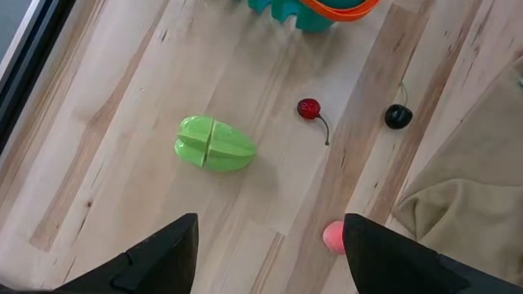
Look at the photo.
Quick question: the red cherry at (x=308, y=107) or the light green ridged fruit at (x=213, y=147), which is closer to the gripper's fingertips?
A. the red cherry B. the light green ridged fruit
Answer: B
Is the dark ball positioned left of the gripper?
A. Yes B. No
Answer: B
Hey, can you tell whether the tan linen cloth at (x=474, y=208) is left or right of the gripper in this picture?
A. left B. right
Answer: B
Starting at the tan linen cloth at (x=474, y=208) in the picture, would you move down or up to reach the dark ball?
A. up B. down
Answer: A
